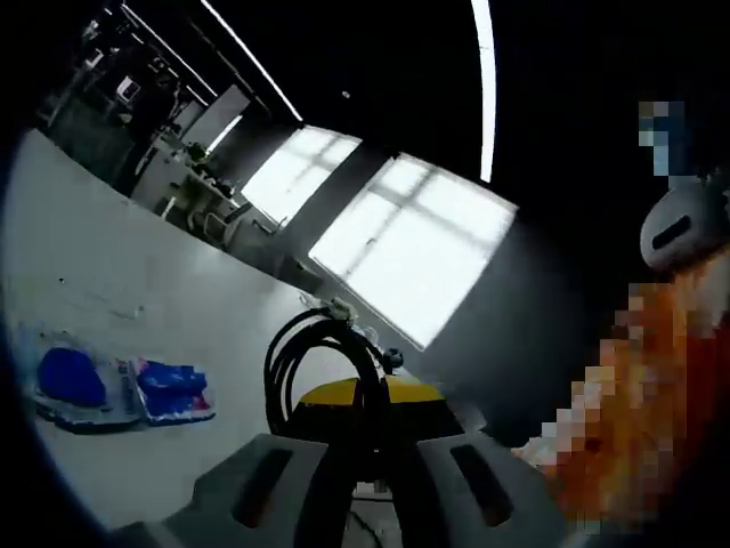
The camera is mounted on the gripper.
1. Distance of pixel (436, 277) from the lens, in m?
In this image, the depth of pixel (436, 277) is roughly 2.333 metres.
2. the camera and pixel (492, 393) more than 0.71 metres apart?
Yes
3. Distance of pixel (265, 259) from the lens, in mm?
The distance from the camera to pixel (265, 259) is 1457 millimetres.
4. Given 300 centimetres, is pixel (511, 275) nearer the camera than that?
Yes
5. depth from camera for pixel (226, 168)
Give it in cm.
The camera sees pixel (226, 168) at a depth of 435.2 centimetres.
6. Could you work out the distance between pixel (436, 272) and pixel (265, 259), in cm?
In the real scene, pixel (436, 272) and pixel (265, 259) are separated by 161.0 centimetres, point to point.
